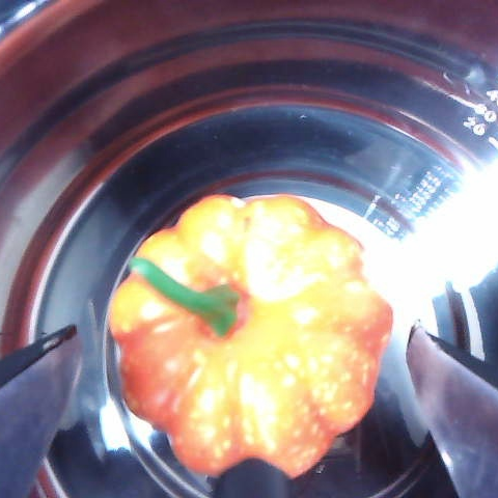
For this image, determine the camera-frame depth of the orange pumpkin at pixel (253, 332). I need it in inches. Depth: 4.5 inches.
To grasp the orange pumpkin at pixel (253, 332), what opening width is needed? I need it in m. About 0.068 metres across.
